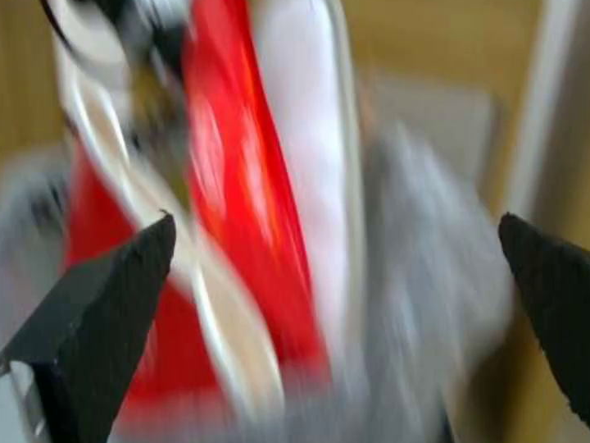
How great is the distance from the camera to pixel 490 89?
446 millimetres

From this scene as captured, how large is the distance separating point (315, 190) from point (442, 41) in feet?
0.98

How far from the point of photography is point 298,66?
0.858 ft

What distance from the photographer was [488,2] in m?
0.43

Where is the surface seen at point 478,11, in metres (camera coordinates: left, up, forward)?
(-0.202, 0.173, 0.434)

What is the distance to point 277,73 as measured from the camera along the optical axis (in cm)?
26.8

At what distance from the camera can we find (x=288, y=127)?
0.26 m

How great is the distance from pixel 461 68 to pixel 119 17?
1.170 ft

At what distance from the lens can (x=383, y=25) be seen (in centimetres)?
47.9

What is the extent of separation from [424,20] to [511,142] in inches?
5.73

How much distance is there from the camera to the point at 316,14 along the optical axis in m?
0.26

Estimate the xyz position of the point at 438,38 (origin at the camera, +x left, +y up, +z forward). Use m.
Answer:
(-0.166, 0.158, 0.456)

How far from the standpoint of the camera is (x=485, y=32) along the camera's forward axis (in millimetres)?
436

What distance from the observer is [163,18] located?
0.33 m

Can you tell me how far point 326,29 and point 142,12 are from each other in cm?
16.3

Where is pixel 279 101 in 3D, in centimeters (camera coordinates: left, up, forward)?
(1.1, 5.9, 26.5)
